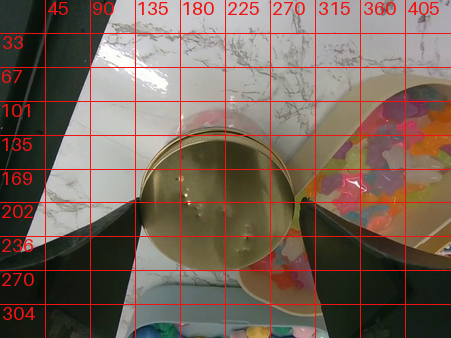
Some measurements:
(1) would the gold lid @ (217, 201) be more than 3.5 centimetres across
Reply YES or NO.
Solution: YES
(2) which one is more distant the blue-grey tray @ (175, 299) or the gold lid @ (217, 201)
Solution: The blue-grey tray.
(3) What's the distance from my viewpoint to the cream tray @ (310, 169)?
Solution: 16.9 centimetres, roughly.
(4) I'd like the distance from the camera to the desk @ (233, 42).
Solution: Roughly 17.4 centimetres from the viewpoint.
